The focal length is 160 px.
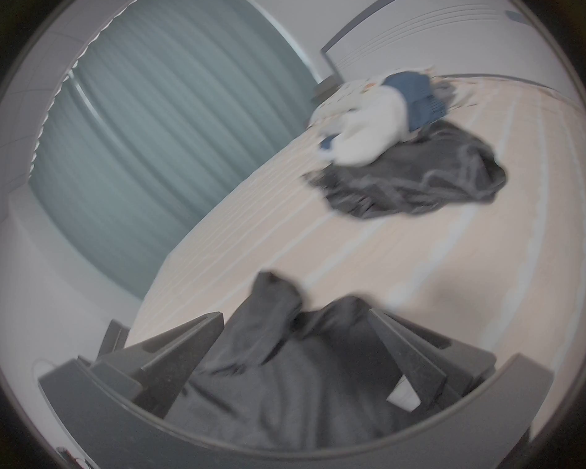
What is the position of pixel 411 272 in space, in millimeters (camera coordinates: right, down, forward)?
(106, 34, 123)

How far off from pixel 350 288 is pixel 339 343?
5.4cm

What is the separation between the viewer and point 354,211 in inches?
8.18

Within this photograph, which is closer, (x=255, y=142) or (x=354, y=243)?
(x=354, y=243)

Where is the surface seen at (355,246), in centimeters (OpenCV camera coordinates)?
(7.2, 1.4, 17.9)

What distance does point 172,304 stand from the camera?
42.1 cm

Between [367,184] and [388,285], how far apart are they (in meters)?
0.12

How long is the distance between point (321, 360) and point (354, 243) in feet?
0.41

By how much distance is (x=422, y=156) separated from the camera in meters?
0.14

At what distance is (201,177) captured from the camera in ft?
4.06

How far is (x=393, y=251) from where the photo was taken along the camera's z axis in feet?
0.48

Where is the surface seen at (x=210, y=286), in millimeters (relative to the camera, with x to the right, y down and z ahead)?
(-187, 118, 334)

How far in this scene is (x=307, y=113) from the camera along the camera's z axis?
1.26 m

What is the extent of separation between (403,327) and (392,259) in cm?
9.3

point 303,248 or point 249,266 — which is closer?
point 303,248

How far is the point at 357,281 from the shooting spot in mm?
150

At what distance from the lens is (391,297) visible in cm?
12.0

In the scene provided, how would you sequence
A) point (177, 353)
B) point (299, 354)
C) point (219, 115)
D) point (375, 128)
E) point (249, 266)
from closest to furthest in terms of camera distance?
1. point (177, 353)
2. point (299, 354)
3. point (375, 128)
4. point (249, 266)
5. point (219, 115)

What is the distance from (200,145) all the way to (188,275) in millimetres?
1155

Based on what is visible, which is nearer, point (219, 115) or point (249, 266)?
point (249, 266)

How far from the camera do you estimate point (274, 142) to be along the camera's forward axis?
1.28m

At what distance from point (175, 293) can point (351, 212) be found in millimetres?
612

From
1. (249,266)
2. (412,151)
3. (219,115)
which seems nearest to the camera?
(412,151)
